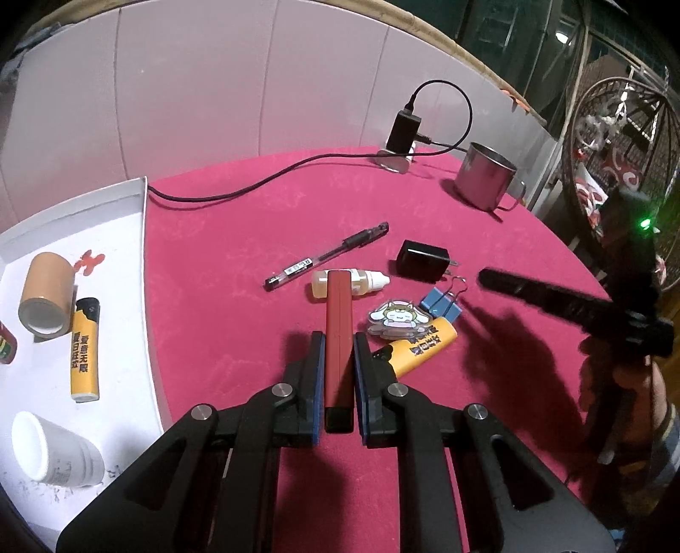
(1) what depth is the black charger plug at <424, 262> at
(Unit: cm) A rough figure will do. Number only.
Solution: 22
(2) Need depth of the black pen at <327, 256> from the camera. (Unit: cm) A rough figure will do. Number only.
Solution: 22
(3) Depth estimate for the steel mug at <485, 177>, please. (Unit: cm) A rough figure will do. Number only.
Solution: 33
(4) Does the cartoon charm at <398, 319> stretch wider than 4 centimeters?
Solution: No
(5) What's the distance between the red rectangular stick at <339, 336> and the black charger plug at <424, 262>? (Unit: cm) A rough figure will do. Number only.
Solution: 14
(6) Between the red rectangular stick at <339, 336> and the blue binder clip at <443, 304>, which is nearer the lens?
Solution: red rectangular stick
